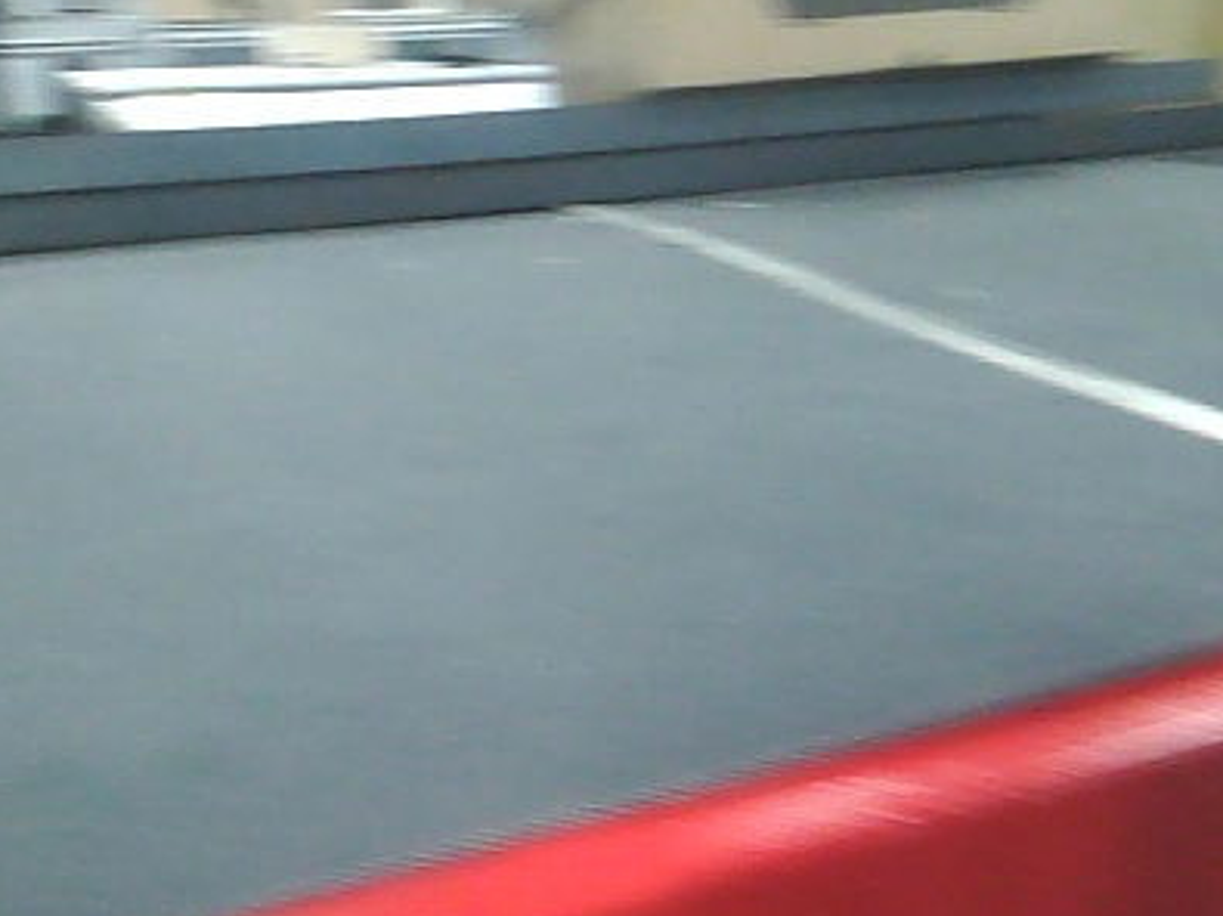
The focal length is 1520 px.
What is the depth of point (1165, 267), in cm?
95.9
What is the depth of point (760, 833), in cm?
36.7
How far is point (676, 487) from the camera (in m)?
0.61
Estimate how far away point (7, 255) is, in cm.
108.6
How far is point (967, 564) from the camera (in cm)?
50.9
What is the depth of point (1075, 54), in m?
1.34
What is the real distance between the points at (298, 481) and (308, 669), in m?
0.19
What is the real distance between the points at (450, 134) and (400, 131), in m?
0.04
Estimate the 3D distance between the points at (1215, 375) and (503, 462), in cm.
35.9
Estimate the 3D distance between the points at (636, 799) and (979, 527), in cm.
22.7
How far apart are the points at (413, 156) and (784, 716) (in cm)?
87.3
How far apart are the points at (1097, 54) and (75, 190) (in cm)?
87.1
